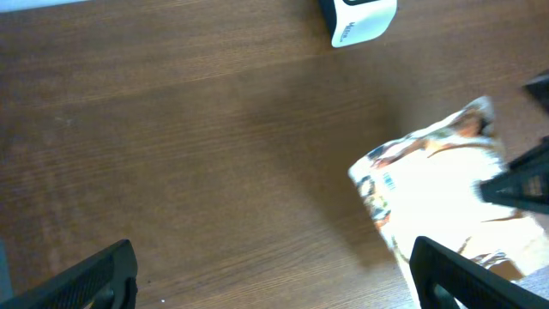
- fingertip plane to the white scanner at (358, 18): 0.344 m
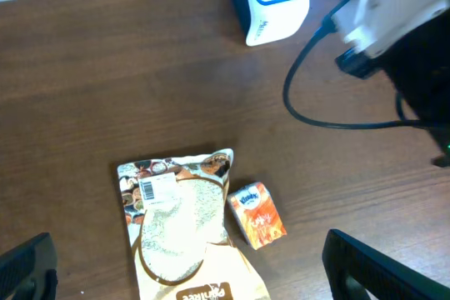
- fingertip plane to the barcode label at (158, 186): 0.230 m
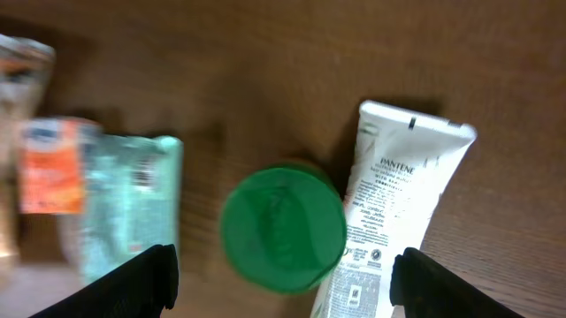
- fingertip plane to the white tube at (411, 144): 0.109 m
